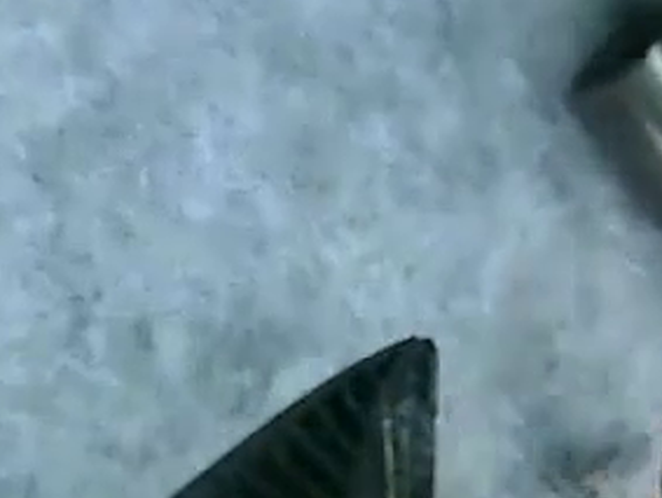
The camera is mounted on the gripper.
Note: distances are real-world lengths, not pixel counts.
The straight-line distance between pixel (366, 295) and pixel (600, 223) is 0.03 metres.
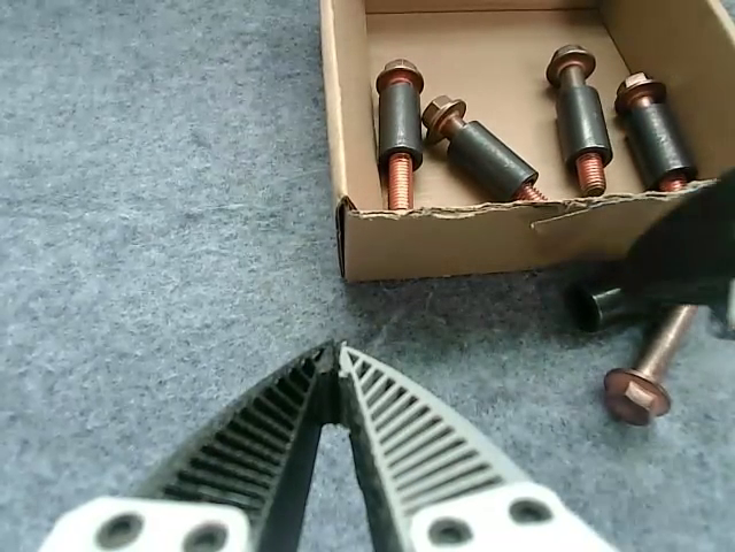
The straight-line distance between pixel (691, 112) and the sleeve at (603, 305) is 0.10 metres.
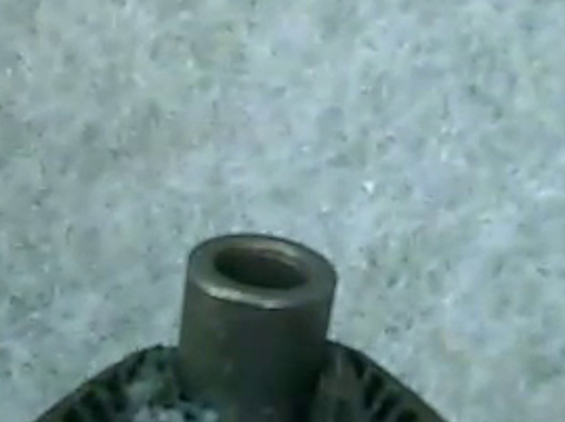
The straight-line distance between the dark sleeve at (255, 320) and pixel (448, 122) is 0.06 metres.
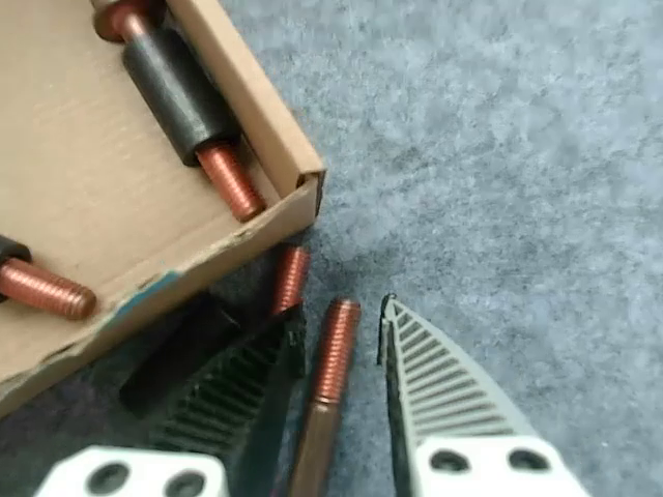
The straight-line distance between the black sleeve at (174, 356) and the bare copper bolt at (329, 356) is 0.04 metres.
